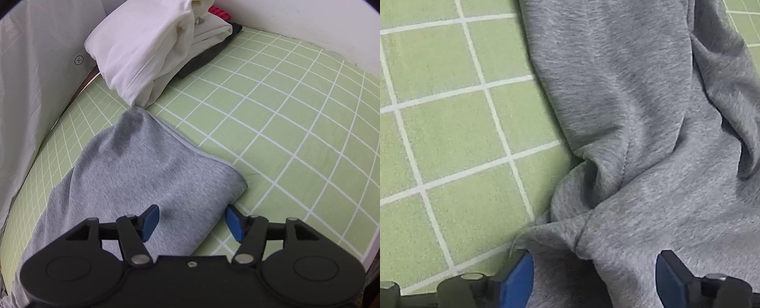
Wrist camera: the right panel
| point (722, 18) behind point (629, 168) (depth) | 0.080 m |
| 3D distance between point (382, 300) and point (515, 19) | 0.167 m |
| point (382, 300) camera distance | 0.086 m |
